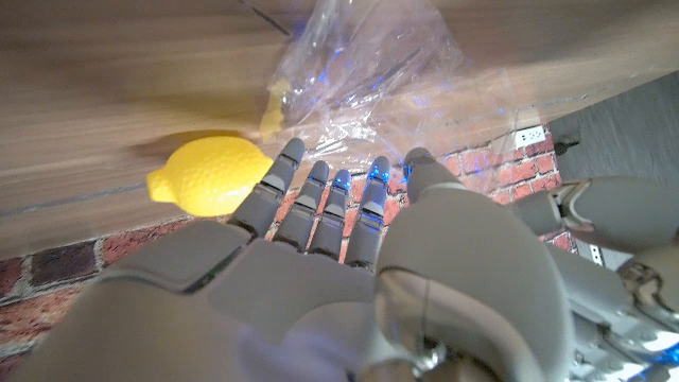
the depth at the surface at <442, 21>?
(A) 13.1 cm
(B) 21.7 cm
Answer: A
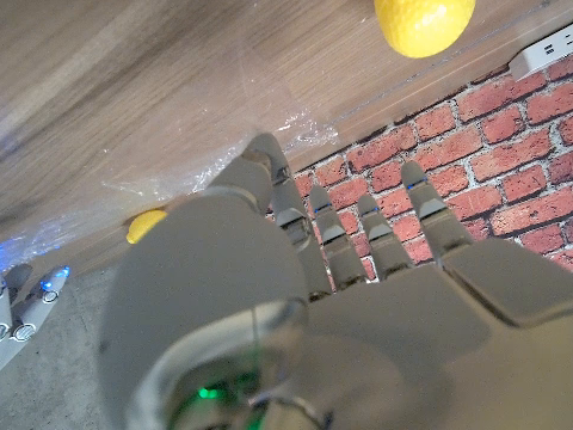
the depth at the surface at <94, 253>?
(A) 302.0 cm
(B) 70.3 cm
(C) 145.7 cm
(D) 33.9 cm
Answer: B
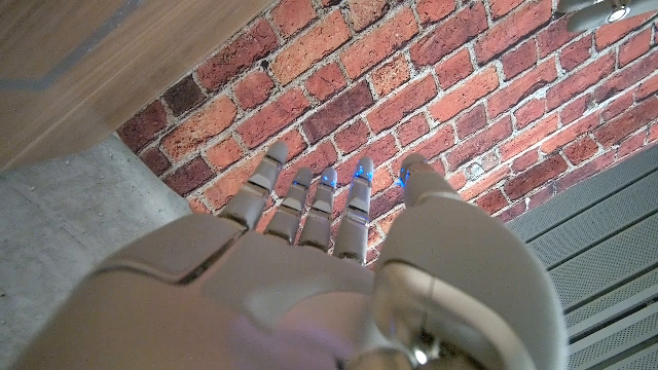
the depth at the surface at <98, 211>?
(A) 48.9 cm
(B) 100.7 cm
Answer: A
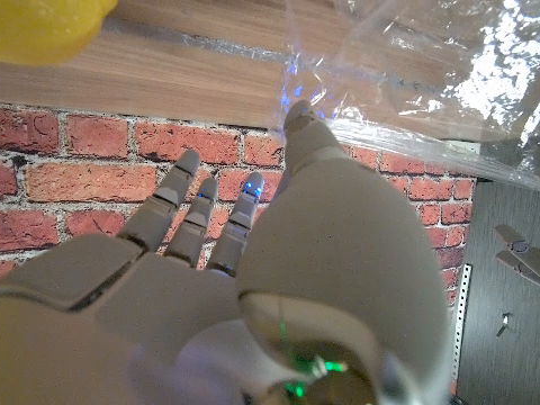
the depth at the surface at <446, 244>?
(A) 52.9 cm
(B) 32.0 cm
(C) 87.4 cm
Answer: C
